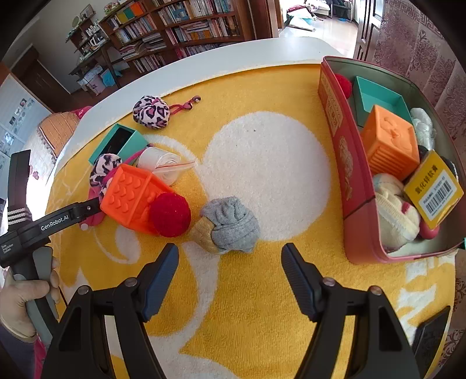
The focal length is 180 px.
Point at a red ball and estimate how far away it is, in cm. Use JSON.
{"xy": [170, 214], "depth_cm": 14.8}
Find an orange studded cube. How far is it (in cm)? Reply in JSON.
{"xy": [131, 198], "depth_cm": 14.2}
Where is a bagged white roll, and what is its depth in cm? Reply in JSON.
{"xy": [160, 163], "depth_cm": 16.7}
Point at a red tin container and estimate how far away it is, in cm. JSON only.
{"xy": [343, 163], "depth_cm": 14.1}
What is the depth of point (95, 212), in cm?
17.0
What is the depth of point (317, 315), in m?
0.058
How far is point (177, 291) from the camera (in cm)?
15.1
